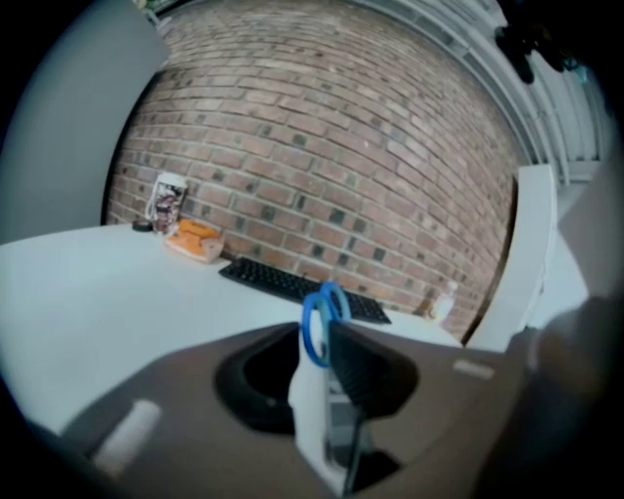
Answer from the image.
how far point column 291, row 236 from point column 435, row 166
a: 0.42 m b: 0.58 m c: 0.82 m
b
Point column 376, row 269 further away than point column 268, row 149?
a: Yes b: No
a
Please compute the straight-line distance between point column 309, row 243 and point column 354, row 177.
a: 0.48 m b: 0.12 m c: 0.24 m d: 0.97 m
c
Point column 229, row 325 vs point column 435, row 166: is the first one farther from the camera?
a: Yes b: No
b
